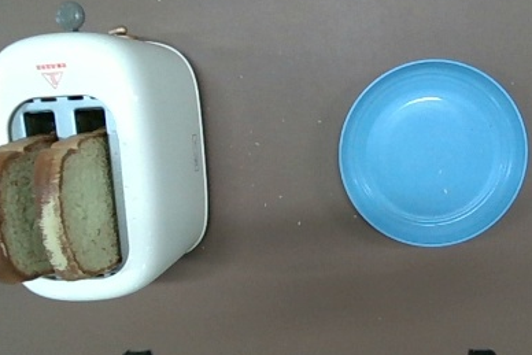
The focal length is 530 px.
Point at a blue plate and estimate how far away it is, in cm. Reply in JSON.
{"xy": [433, 137], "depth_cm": 57.4}
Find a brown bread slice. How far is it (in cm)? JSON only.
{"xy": [2, 182], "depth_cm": 36.3}
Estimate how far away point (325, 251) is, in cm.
59.8
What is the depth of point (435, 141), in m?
0.57
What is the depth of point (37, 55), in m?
0.42
